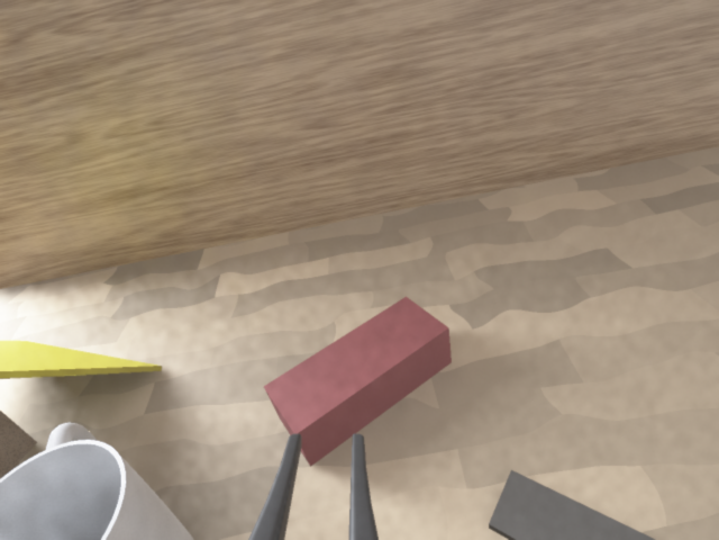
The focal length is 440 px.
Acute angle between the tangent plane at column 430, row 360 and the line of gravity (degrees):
0
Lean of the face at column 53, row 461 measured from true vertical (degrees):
0
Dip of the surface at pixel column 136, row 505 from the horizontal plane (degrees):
90
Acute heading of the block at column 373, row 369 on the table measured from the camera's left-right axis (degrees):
35
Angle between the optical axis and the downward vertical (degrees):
53
